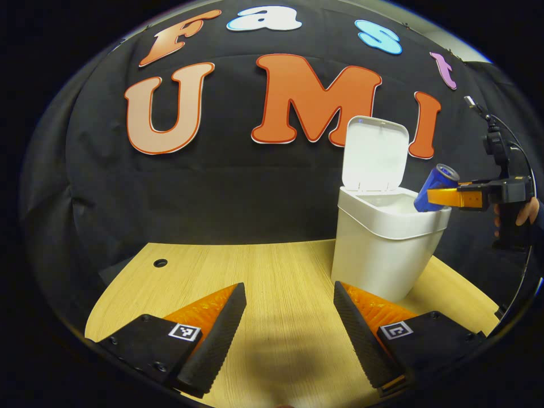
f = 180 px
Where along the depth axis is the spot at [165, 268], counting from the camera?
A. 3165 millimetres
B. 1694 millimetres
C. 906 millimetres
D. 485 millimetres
D.
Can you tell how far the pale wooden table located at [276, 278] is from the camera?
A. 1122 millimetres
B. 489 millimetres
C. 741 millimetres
B.
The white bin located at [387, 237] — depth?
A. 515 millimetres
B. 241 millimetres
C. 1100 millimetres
B.
